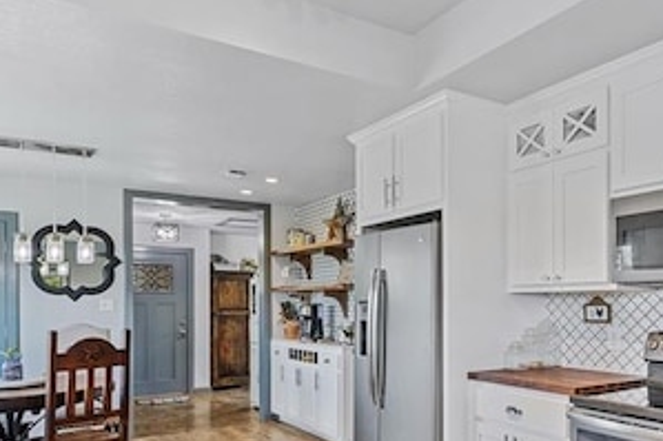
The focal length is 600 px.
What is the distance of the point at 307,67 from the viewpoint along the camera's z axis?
3089mm

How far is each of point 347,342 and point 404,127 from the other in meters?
2.50

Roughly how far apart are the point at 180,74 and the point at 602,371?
271cm

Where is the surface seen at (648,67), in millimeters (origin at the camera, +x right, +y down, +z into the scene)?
(1449, -699, 2584)

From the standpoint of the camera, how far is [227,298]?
31.9 ft

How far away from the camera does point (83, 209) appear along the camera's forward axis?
6.48 meters

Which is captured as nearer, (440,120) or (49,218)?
(440,120)

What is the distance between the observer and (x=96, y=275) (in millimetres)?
6439

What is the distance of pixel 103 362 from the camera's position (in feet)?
13.2

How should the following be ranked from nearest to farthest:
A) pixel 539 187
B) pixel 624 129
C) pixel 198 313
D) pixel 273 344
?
pixel 624 129 → pixel 539 187 → pixel 273 344 → pixel 198 313

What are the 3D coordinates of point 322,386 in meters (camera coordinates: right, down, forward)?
(-0.05, 1.59, 5.61)

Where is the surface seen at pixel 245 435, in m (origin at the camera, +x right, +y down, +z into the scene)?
(-0.82, 2.17, 6.04)

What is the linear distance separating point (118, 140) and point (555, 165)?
3216 mm

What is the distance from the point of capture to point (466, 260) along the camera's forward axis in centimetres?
329

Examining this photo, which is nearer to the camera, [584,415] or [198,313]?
[584,415]

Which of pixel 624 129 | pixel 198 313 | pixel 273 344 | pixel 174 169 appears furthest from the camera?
pixel 198 313

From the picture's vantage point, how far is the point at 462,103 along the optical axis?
3.37m

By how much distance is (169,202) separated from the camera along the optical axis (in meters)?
6.94

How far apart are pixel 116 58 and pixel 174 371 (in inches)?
256

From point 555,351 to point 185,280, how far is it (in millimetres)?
6745

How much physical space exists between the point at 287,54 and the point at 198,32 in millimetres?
403

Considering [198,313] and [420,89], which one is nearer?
[420,89]

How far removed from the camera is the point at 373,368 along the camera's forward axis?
3.66m
